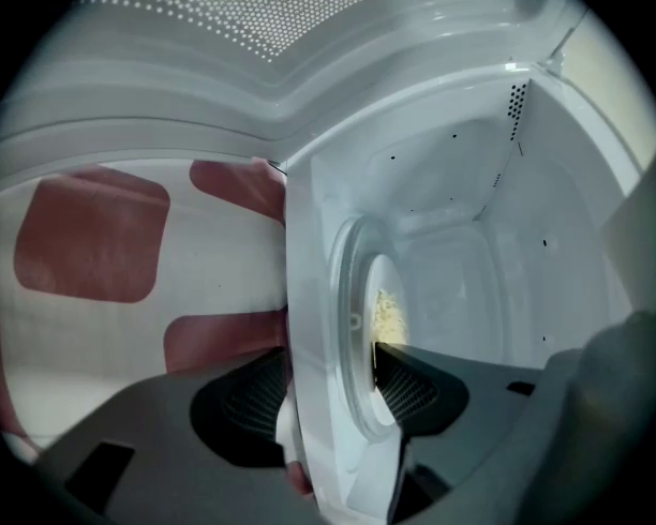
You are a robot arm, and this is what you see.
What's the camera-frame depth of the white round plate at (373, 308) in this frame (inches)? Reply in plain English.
The camera is separated from the white round plate at (373, 308) by 4.6 inches.

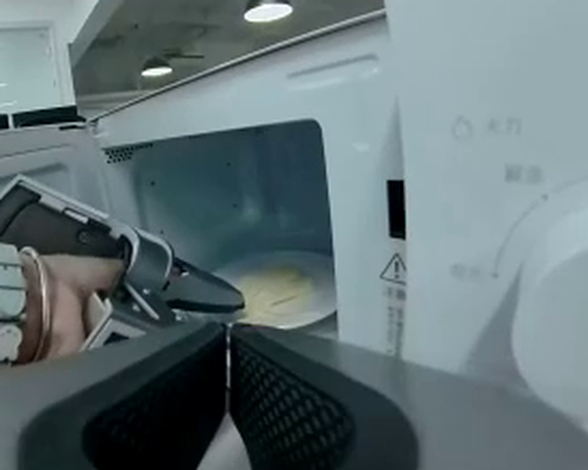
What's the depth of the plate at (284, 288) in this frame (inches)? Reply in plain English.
The camera is separated from the plate at (284, 288) by 12.4 inches.

